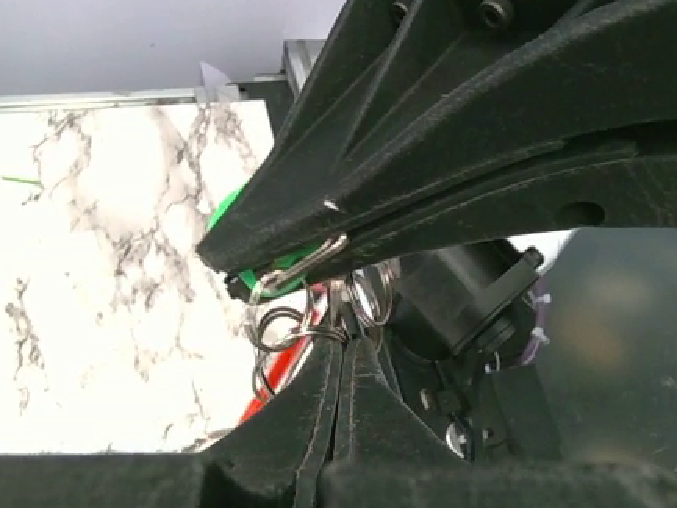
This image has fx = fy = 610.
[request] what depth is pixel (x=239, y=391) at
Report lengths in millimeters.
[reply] Approx. 434 mm
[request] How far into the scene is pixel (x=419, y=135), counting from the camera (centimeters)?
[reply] Approx. 10.5 cm
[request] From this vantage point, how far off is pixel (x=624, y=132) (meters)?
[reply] Approx. 0.098 m
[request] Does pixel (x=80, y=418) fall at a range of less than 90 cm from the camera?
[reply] Yes
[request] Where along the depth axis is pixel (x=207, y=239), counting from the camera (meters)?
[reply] Approx. 0.139 m
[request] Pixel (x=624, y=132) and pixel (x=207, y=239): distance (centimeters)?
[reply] Approx. 8.8 cm
